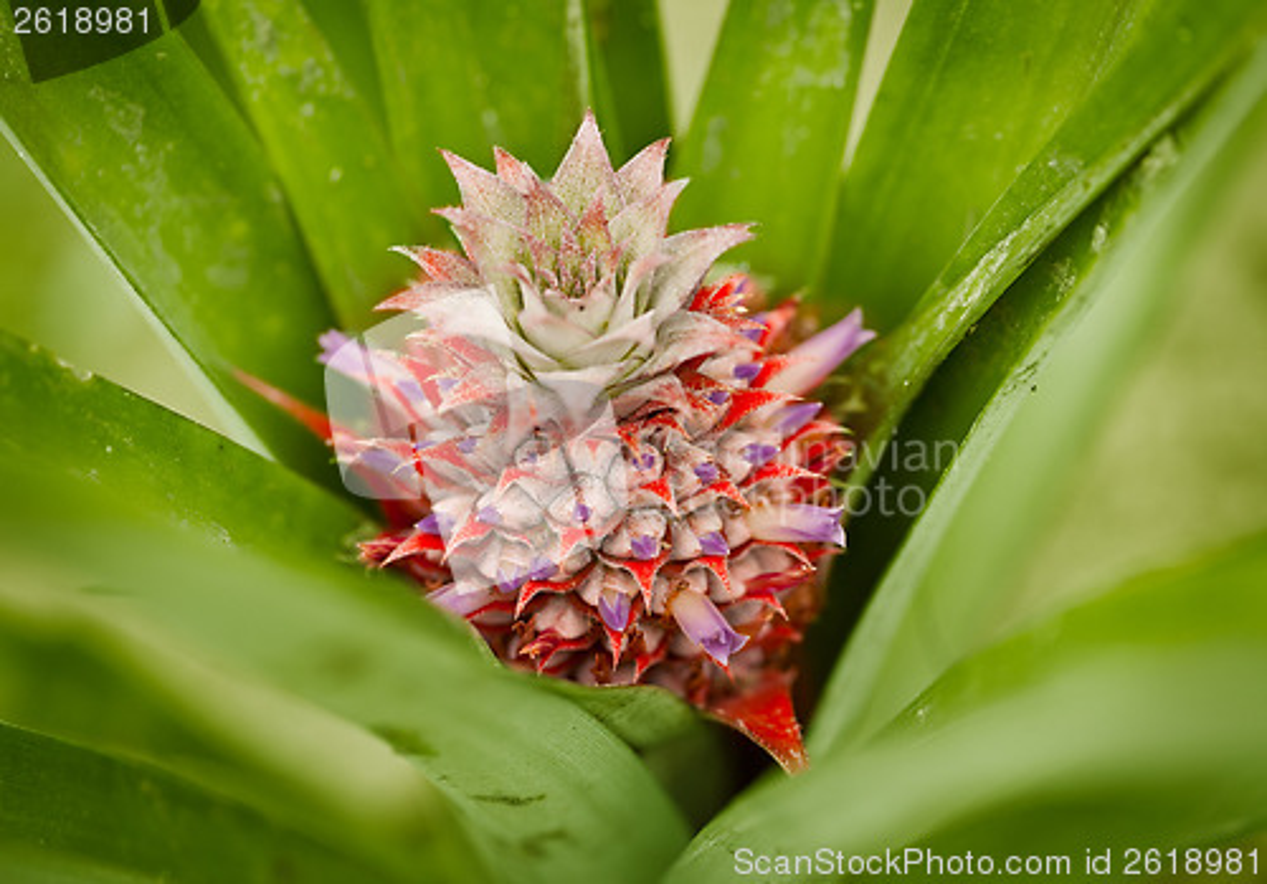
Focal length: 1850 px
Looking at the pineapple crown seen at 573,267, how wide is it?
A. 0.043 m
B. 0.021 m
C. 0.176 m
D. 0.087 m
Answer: A
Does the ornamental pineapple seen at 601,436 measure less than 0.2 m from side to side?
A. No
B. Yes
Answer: B
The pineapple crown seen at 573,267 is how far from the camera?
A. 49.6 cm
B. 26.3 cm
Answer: B
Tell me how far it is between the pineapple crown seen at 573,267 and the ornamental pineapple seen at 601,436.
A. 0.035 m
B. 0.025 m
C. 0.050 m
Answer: B
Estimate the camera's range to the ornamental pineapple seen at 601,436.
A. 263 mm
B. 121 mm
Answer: A
